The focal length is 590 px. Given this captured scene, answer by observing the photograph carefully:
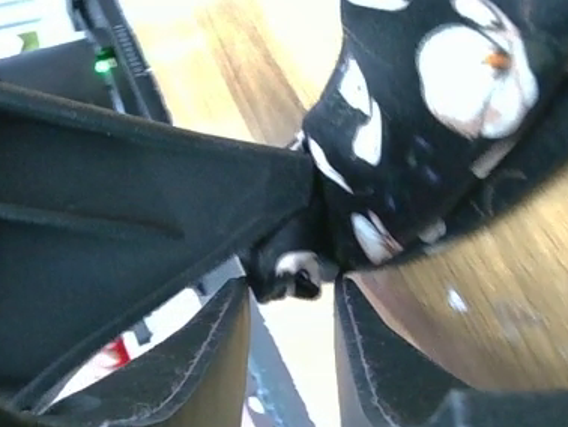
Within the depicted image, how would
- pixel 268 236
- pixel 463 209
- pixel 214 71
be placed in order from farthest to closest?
pixel 214 71 → pixel 268 236 → pixel 463 209

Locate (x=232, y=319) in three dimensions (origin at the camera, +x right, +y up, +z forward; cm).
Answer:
(-1.0, -2.1, 11.7)

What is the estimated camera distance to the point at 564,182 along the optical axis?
8.1 cm

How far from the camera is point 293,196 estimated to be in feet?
0.457

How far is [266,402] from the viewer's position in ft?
1.022

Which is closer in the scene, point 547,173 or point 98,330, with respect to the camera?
point 547,173

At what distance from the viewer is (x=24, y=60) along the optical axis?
297 millimetres

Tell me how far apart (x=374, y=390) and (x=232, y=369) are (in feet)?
0.147

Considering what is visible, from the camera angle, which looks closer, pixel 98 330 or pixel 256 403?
pixel 98 330

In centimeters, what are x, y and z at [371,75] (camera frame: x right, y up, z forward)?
(1.4, 2.3, 9.6)

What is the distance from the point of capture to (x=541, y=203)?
86mm

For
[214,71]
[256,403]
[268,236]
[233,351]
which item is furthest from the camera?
[256,403]

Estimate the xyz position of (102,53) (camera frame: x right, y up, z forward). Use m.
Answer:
(-0.093, 0.082, 0.308)

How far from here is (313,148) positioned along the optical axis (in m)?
0.135

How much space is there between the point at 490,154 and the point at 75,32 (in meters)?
0.340

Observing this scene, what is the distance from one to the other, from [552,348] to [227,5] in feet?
0.417

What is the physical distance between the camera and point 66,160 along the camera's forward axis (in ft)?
0.420

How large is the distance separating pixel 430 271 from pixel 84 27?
11.97 inches

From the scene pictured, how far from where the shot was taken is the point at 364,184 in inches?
4.60

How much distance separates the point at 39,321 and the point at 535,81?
4.14 inches

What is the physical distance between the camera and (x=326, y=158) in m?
0.127

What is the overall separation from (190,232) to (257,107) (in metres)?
0.058

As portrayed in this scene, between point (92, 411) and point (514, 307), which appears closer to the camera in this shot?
point (92, 411)
